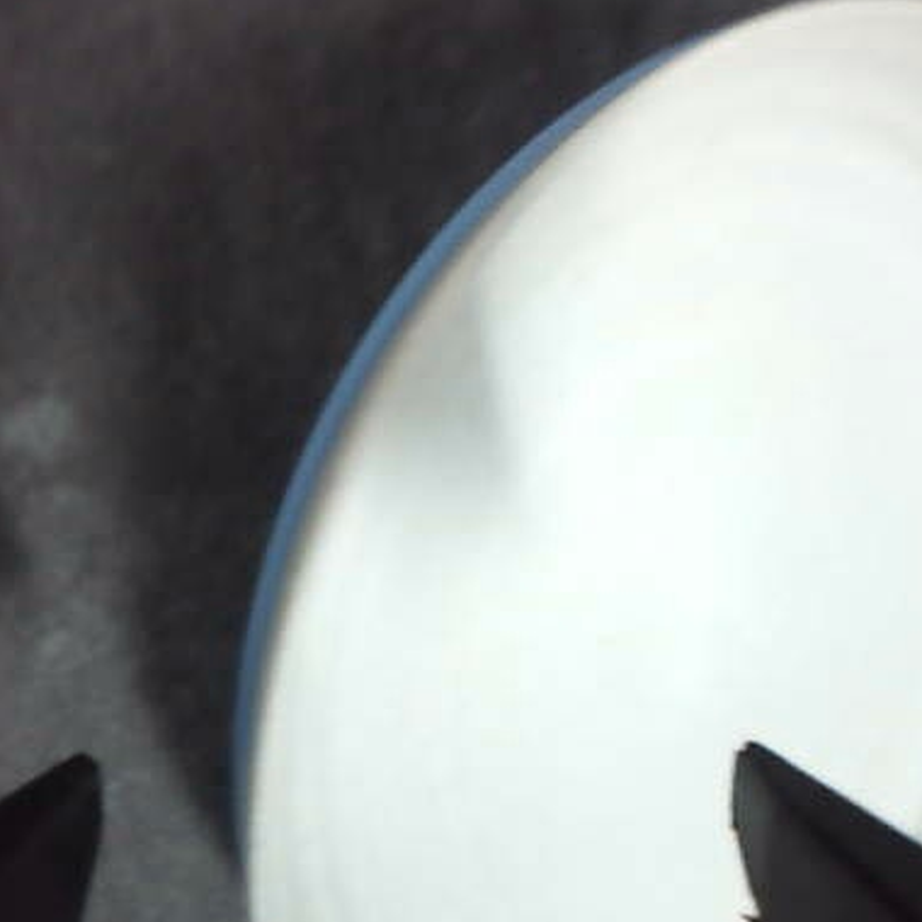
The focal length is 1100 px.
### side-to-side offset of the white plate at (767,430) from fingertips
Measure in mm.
right: 58 mm

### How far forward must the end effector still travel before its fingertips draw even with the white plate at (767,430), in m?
approximately 0.077 m

